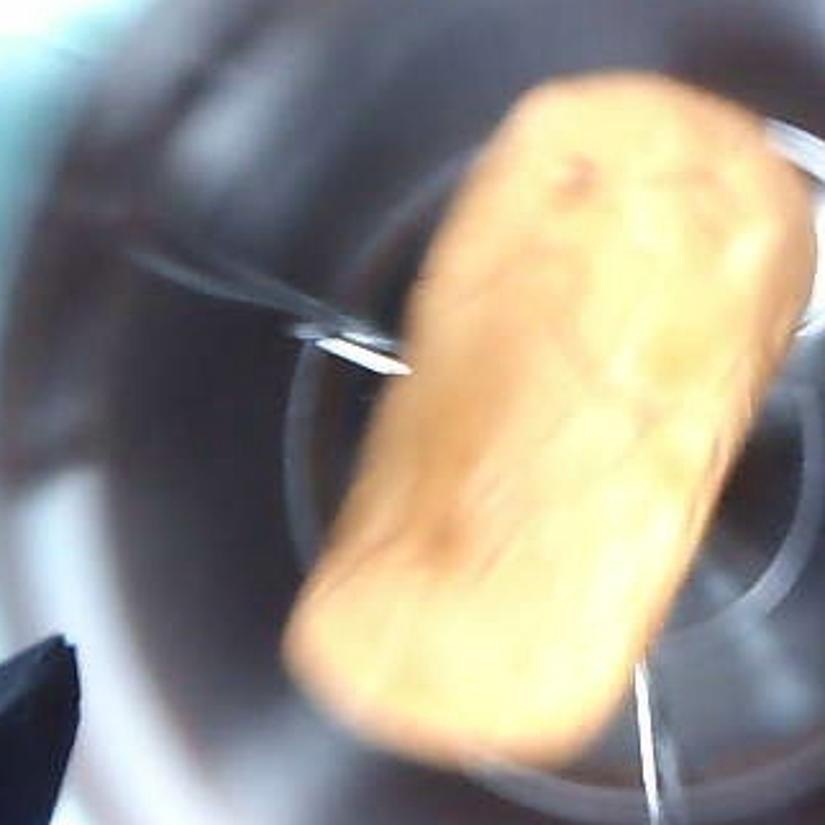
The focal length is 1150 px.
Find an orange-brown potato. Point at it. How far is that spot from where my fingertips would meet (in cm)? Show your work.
Where the fingertips would meet: at (488, 670), depth ≈ 12.3 cm
Orange-brown potato: at (549, 523), depth ≈ 13.4 cm
Ahead = object depth - fingertip depth = 13.4 - 12.3 = 1.1 cm
Right of the fingertips ≈ 0.7 cm
Down from the fingertips ≈ -1.4 cm
Distance = sqrt(ahead^2 + right^2 + down^2) = sqrt(1.1^2 + 0.7^2 + (-1.4)^2) = 1.9 cm
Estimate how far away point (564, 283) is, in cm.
13.6
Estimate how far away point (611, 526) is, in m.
0.131
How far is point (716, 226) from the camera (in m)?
0.134
